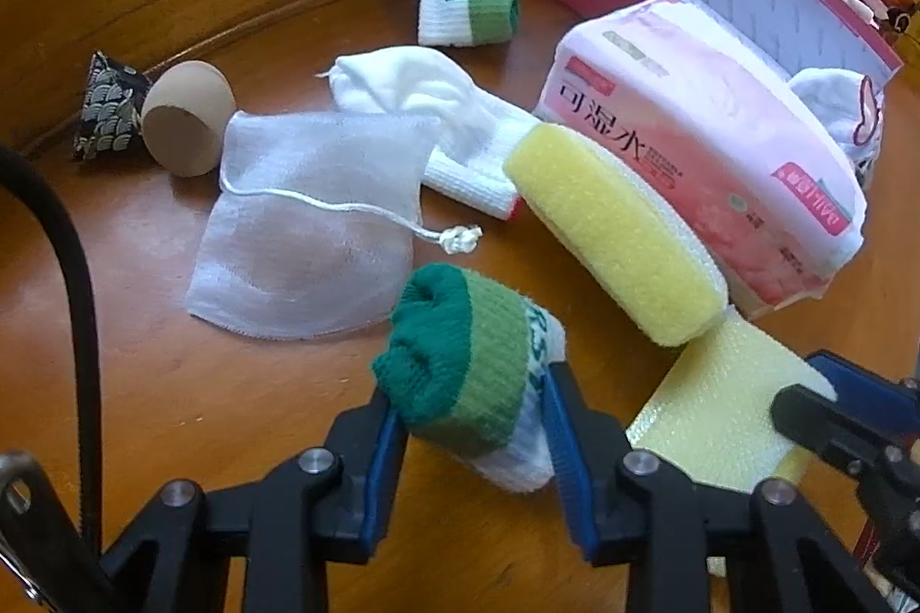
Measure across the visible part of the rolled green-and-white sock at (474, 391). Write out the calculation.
Actual size ≈ 4.2 cm
Edges: (445, 450), (522, 295)
Apparent size = √((522 − 445)² + (450 − 295)²) = 173 px
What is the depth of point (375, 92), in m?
0.161
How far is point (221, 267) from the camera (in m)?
0.140
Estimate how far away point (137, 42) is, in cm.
16.3
